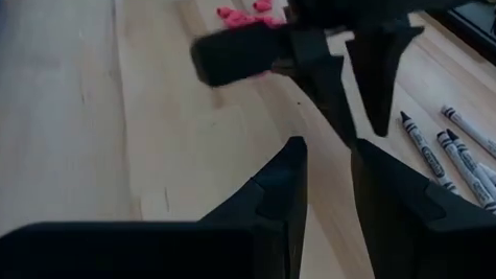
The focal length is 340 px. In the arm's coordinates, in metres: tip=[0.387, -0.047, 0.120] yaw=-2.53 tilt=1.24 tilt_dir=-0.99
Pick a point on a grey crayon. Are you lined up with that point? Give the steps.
Grey crayon: at (414, 132)
Going straight down, the gripper lands: below the picture
Gap right in the picture ≈ 0.097 m
Gap up in the picture ≈ 0.130 m
Picture right, in the arm's axes = (cos(yaw), sin(yaw)) = (cos(-2.53), sin(-2.53)) = (-0.819, -0.574)
Picture up, in the arm's axes = (-sin(yaw), cos(yaw)) = (0.574, -0.819)
Move = gap right * picture right + gap up * picture up = 0.097 * (-0.819, -0.574) + 0.130 * (0.574, -0.819) = (-0.005, -0.162) m
New position = tip + move = (0.387, -0.047) + (-0.005, -0.162) = (0.382, -0.209) m
Length of the move = sqrt((-0.005)^2 + (-0.162)^2) = 0.162 m
Lined up (within 0.02 m)? 0.162 >= 0.02, so no
